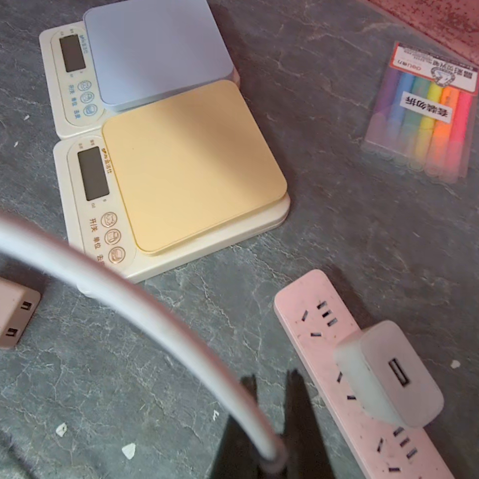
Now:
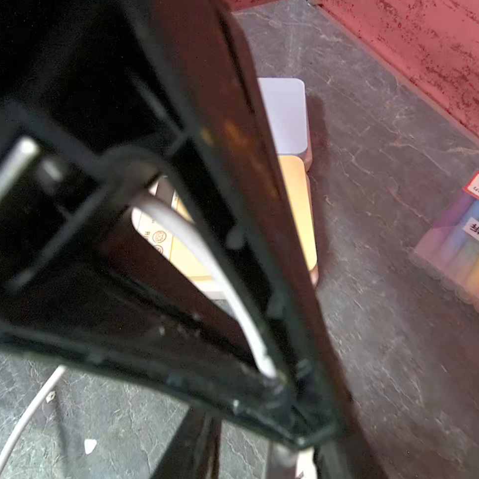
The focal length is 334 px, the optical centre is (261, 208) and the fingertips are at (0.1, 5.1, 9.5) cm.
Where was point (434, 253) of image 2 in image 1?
[382, 136]
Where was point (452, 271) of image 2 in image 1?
[401, 147]
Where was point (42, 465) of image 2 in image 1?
out of view
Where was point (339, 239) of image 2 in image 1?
[294, 153]
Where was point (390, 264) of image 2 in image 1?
[347, 160]
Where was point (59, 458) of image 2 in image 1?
[103, 478]
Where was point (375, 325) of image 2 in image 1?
[351, 221]
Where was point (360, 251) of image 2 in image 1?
[317, 157]
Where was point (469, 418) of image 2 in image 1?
[445, 265]
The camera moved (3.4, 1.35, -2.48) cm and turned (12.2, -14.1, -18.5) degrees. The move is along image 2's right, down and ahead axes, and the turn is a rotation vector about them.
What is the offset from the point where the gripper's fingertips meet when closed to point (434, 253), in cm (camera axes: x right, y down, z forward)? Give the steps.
Match in image 1: (382, 136)
Lens distortion: small
Without the rotation = (382, 136) rotated by (-12.2, 14.1, 18.5) degrees = (491, 264)
Parallax in x = 491 − 434 = 57 px
Pixels from centre = 491 − 261 = 230 px
Depth = (focal length × move right − pixels from centre × move ahead) / parallax = (334 × 3.4 − 230 × (-2.48)) / 57 = (1135.6 − (-570.4)) / 57 = 1706 / 57 = 29.9 cm
Right of the camera ≈ 15.5 cm
Down from the camera ≈ 3.8 cm
From the fingertips = (right, down, depth) − fingertips = (15.5, 3.8, 29.9) − (0.1, 5.1, 9.5) = (15.4, -1.3, 20.4) cm
Would the fingertips close on that exact spot? no
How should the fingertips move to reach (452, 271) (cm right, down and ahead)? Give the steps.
Match in image 1: (401, 147)
Lens distortion: small
Without the rotation = (401, 147) rotated by (-12.2, 14.1, 18.5) degrees = (512, 283)
Parallax in x = 512 − 452 = 60 px
Pixels from centre = 512 − 261 = 251 px
Depth = (focal length × move right − pixels from centre × move ahead) / parallax = (334 × 3.4 − 251 × (-2.48)) / 60 = (1135.6 − (-622.48)) / 60 = 1758.08 / 60 = 29.3 cm
Right of the camera ≈ 16.8 cm
Down from the camera ≈ 5.2 cm
From the fingertips = (right, down, depth) − fingertips = (16.8, 5.2, 29.3) − (0.1, 5.1, 9.5) = (16.7, 0.1, 19.8) cm
Would the fingertips close on that exact spot? no
